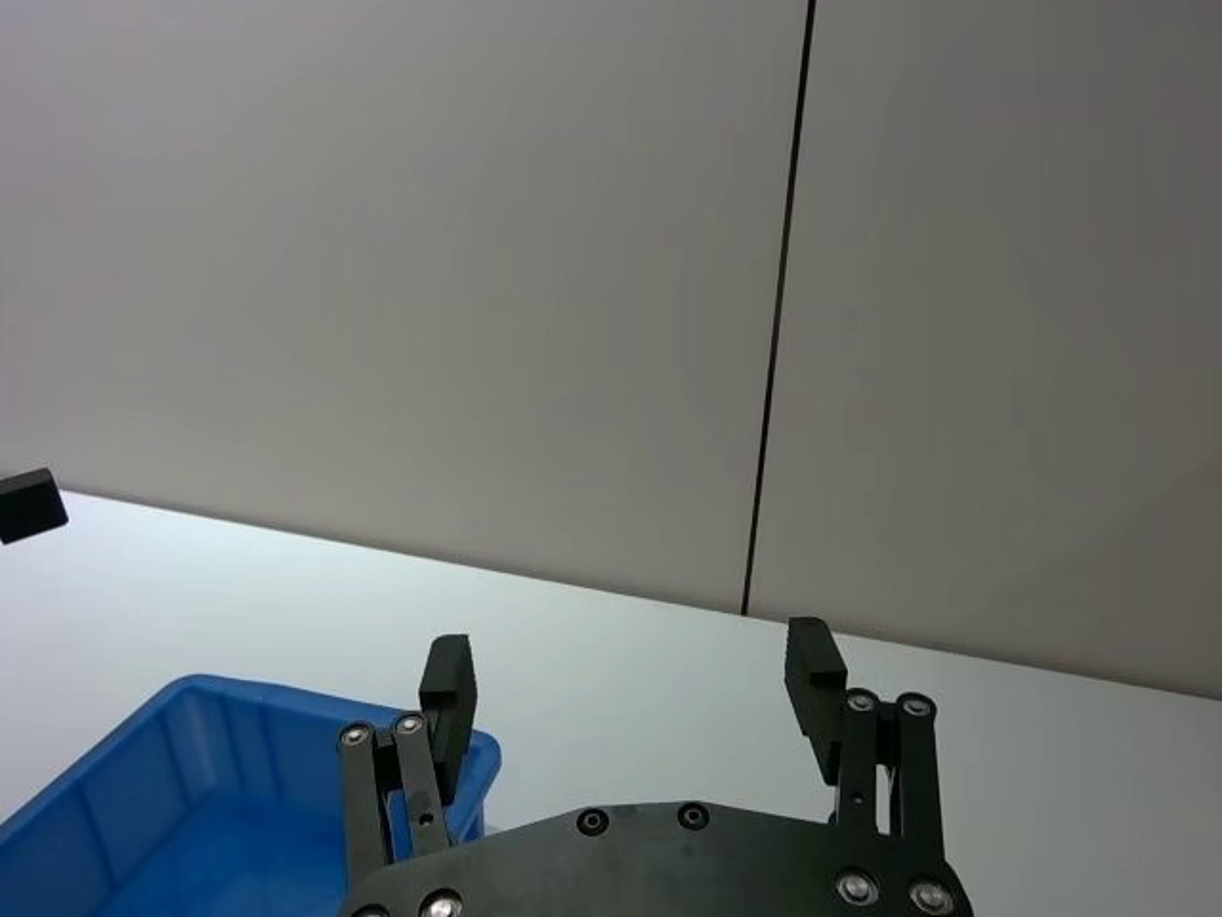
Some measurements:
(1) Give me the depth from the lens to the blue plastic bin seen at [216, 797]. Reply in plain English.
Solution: Maybe 15.3 inches.
